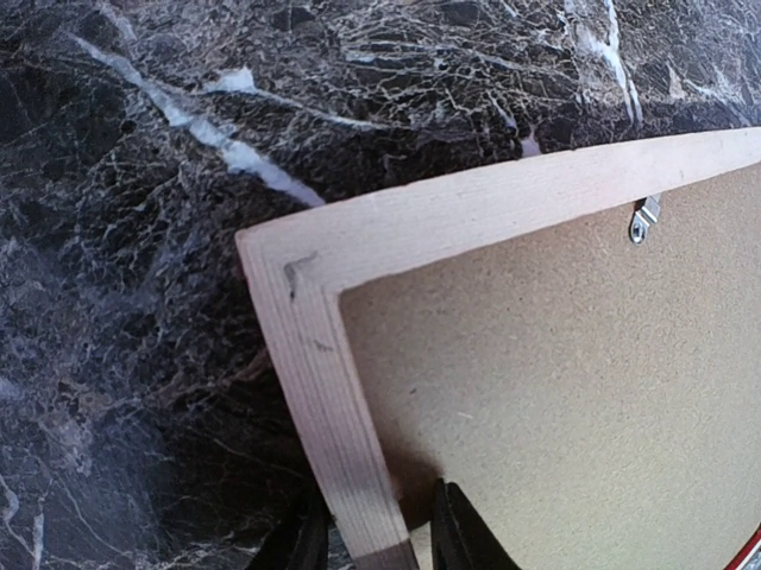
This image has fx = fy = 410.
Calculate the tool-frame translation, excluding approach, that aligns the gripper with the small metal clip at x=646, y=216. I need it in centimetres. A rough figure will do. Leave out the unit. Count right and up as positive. [8, 6]
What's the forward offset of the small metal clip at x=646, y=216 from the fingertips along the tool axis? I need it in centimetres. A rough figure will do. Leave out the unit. 4
